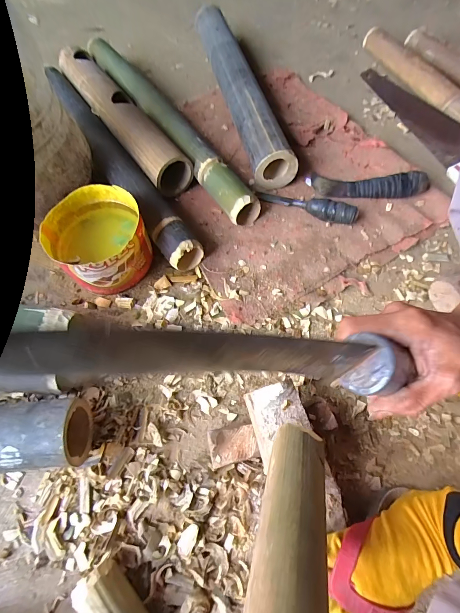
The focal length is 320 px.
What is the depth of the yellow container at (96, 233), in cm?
53.8
